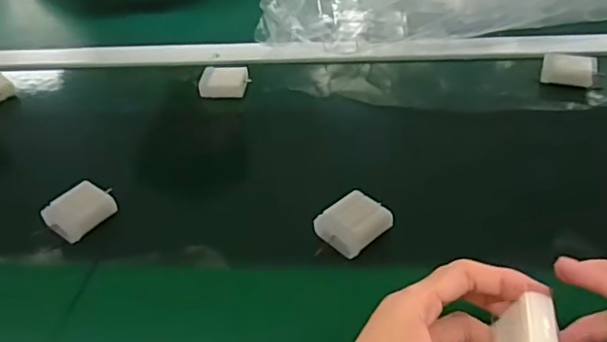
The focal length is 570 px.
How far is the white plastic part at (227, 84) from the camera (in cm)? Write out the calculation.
Edges: (198, 81), (251, 80)
Physical size ≈ 5.7 cm
Size in pixels = sqrt((251 - 198)^2 + (81 - 80)^2) = 53 px
Distance from the camera = focal length * physical size / size in pixels = 570 * 5.7 / 53 = 61.3 cm
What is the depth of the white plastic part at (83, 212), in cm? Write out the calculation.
Edges: (53, 231), (107, 190)
Physical size ≈ 5.7 cm
Size in pixels = sqrt((107 - 53)^2 + (231 - 190)^2) = 68 px
Distance from the camera = focal length * physical size / size in pixels = 570 * 5.7 / 68 = 47.8 cm
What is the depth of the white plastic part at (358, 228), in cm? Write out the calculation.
Edges: (329, 245), (380, 203)
Physical size ≈ 5.1 cm
Size in pixels = sqrt((380 - 329)^2 + (245 - 203)^2) = 66 px
Distance from the camera = focal length * physical size / size in pixels = 570 * 5.1 / 66 = 44.0 cm
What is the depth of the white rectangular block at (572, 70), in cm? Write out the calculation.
Edges: (541, 67), (597, 73)
Physical size ≈ 5.8 cm
Size in pixels = sqrt((597 - 541)^2 + (73 - 67)^2) = 56 px
Distance from the camera = focal length * physical size / size in pixels = 570 * 5.8 / 56 = 59.0 cm
